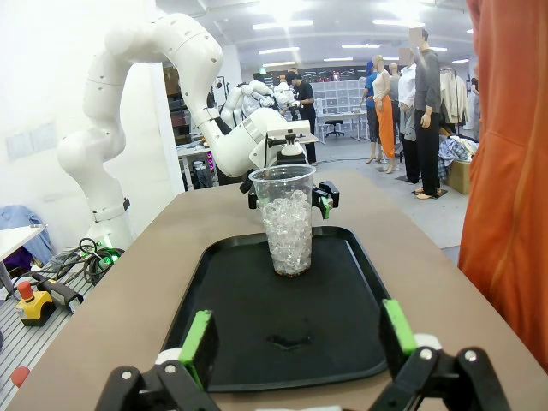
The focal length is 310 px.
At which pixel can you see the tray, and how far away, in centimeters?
(249, 318), 35.0 centimeters

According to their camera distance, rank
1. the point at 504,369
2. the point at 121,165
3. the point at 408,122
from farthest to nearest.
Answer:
1. the point at 408,122
2. the point at 121,165
3. the point at 504,369

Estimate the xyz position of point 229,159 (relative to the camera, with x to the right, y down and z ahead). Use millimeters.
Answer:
(-87, -123, 675)

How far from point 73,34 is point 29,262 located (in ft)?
5.448

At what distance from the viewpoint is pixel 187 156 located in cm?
296.8

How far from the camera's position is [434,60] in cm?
237.4

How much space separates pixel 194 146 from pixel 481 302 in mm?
3204

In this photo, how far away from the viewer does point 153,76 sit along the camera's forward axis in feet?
5.547

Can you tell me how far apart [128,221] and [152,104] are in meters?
1.150

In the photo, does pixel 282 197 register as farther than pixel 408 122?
No

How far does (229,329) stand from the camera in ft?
1.107

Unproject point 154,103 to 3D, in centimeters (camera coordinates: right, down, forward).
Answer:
(-69.1, -68.2, 172.9)

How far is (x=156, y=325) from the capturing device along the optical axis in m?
0.360

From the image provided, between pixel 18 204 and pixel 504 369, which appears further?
pixel 18 204

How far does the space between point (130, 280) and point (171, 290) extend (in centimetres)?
9.9

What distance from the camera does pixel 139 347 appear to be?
0.322m

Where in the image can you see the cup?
[288,223]

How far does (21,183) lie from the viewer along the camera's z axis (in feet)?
6.230

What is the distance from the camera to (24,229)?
37.72 inches
